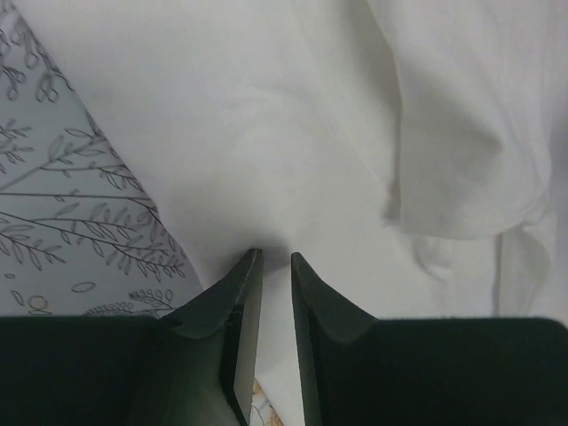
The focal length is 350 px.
Estimate depth: point (298, 264). [centimetres] A rough figure will do. 12cm
Depth-wise, which is further back, point (429, 225) or point (78, 164)? point (429, 225)
Point (380, 177) and point (498, 385): which one is nearer to the camera? point (498, 385)
